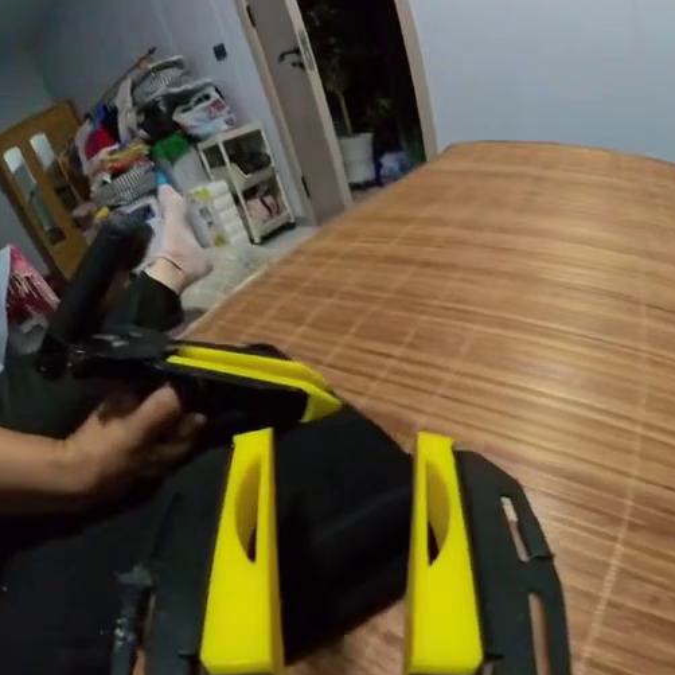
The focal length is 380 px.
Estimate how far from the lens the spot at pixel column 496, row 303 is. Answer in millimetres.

Around 380 millimetres.

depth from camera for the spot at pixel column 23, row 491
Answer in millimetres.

Looks like 189 millimetres.

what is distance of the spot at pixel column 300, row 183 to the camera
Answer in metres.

Somewhere near 2.369 metres.

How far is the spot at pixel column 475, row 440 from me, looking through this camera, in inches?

Depth: 9.8 inches.

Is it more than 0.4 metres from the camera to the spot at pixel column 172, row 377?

No.

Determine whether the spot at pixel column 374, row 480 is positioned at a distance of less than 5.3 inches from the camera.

No.

